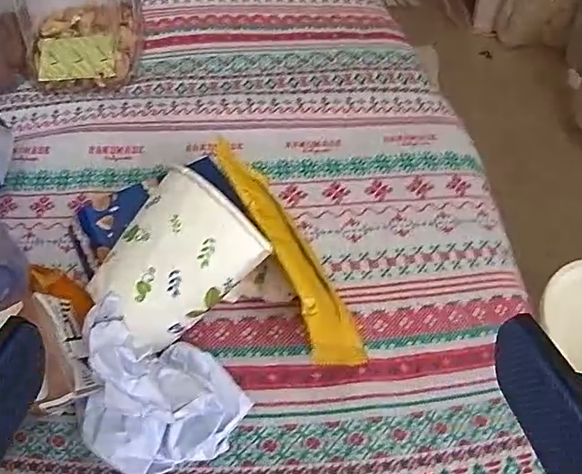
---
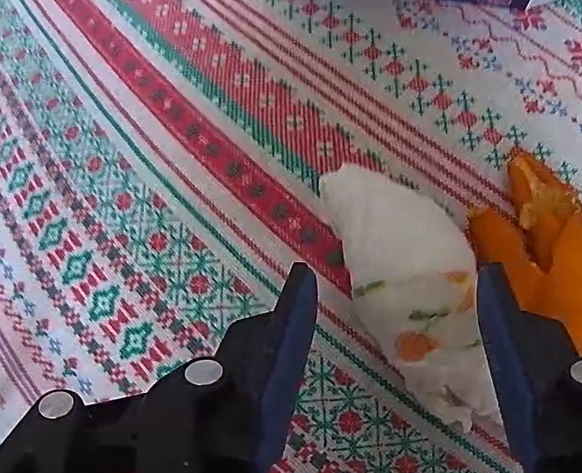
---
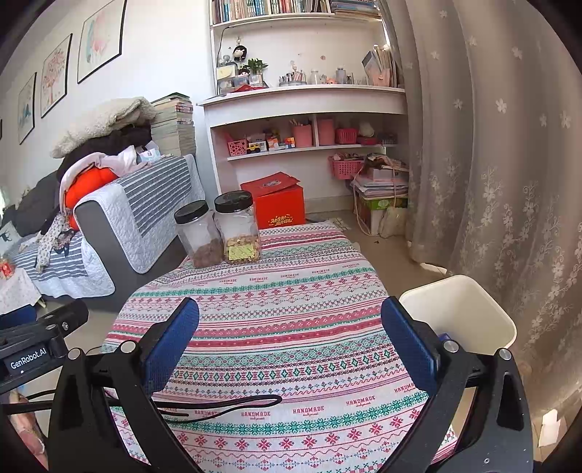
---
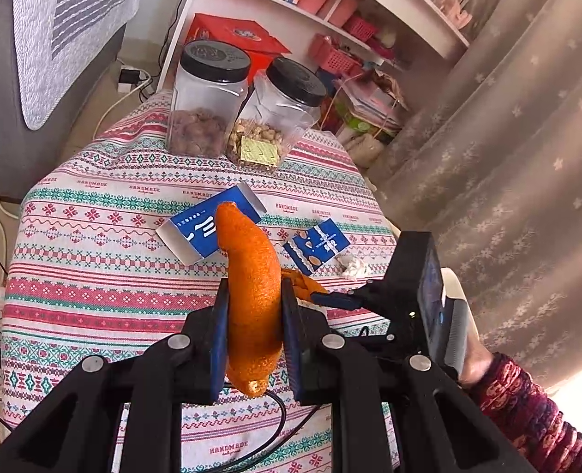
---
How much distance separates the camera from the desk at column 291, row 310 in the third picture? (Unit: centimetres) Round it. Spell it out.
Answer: Forty-two centimetres.
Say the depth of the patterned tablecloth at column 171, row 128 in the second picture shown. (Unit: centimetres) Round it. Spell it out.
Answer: Nineteen centimetres.
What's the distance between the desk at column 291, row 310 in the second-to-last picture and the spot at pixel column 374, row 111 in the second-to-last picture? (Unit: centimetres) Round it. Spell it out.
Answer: Ninety centimetres.
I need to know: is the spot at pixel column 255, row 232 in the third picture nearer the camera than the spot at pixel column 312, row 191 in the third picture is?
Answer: Yes.
